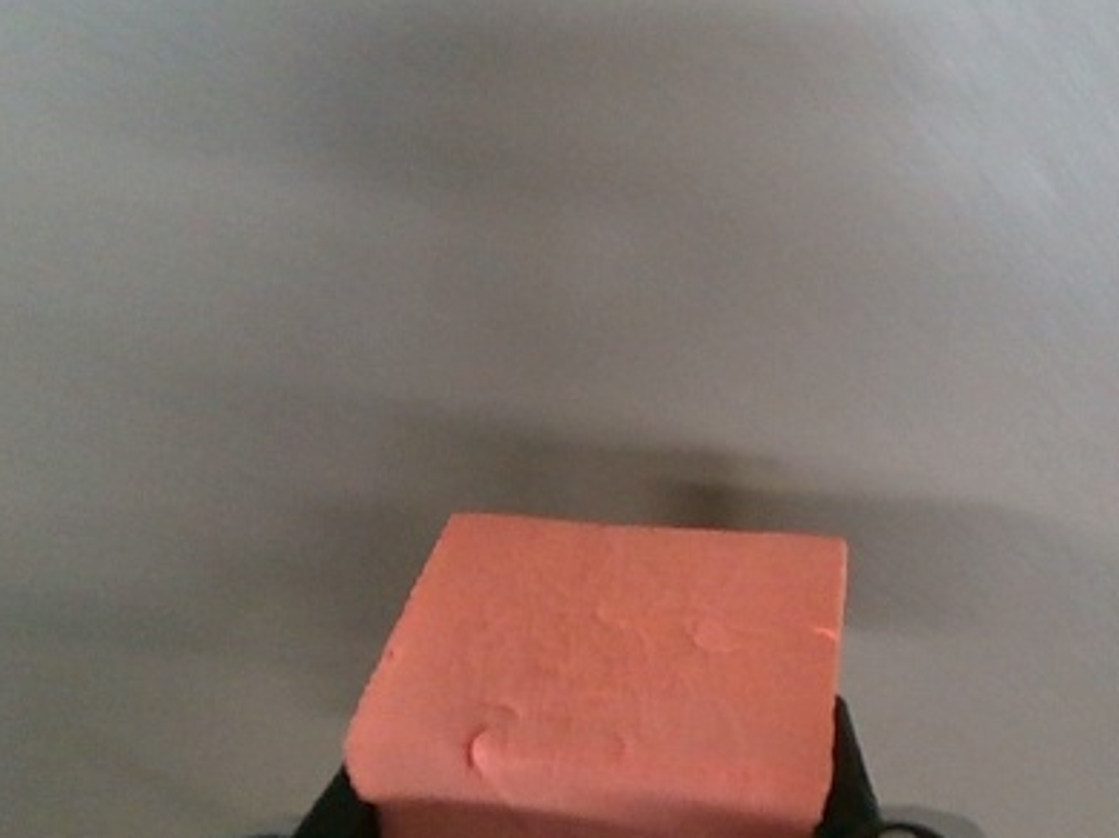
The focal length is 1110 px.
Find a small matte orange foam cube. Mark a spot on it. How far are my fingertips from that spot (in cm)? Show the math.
Where the fingertips would meet: pixel (614, 761), depth ≈ 16.4 cm
Small matte orange foam cube: pixel (595, 727), depth ≈ 13.0 cm
Ahead = object depth − fingertip depth = 13.0 − 16.4 = -3.4 cm
Right of the fingertips ≈ 0.0 cm
Down from the fingertips ≈ -1.6 cm
Straight-line distance = √(ahead² + right² + down²) = √((-3.4)² + 0.0² + (-1.6)²) = 3.8 cm
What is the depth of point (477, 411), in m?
0.218
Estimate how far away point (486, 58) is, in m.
0.202
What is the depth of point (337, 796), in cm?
13.4
